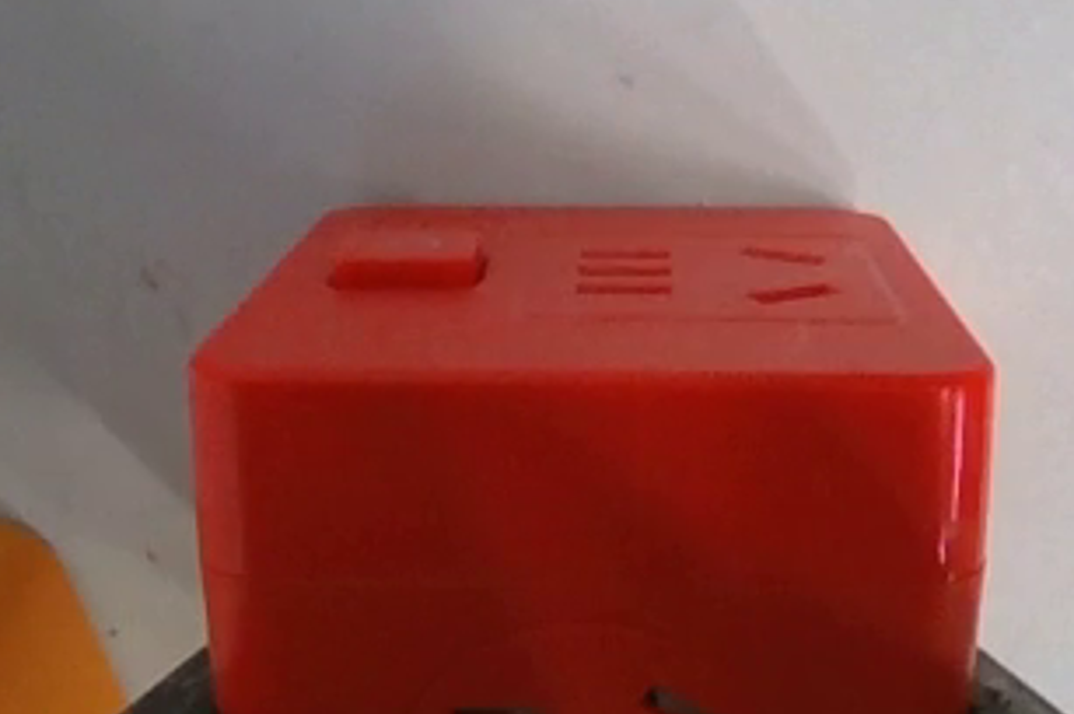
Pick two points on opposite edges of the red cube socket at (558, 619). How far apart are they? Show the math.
Real size ≈ 5.7 cm
Edges: (212, 617), (975, 623)
Apparent size = sqrt((975 - 212)^2 + (623 - 617)^2) = 763 px
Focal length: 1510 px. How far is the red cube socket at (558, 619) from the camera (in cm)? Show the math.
Distance from the camera = focal length * real size / apparent size = 1510 * 5.7 / 763 = 11.3 cm
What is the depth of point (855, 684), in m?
0.114
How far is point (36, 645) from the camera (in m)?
0.165
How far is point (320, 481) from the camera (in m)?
0.108
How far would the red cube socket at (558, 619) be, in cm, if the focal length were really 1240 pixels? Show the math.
Distance from the camera = focal length * real size / apparent size = 1240 * 5.7 / 763 = 9.3 cm
